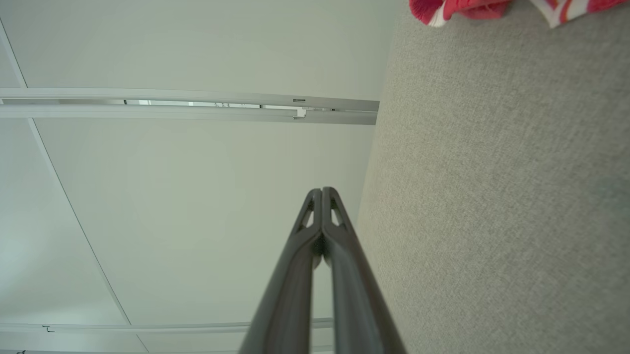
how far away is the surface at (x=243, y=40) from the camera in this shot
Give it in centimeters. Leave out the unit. 57.2
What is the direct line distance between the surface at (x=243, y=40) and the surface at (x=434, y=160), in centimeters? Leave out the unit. 54.9
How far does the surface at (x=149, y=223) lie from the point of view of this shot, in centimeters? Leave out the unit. 75.2
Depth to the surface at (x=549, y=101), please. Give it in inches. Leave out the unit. 4.6
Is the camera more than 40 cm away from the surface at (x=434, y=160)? no
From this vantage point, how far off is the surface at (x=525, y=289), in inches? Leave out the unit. 5.1
